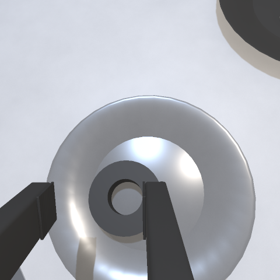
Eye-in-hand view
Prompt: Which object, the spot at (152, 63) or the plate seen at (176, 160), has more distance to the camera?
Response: the spot at (152, 63)

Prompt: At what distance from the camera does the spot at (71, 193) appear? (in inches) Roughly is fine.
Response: 9 in

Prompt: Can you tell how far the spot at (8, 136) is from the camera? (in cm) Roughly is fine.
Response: 26 cm

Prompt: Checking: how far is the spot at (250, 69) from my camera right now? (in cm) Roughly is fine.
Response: 27 cm

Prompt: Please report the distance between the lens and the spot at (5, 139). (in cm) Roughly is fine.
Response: 26 cm

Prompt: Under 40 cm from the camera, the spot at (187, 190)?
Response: yes

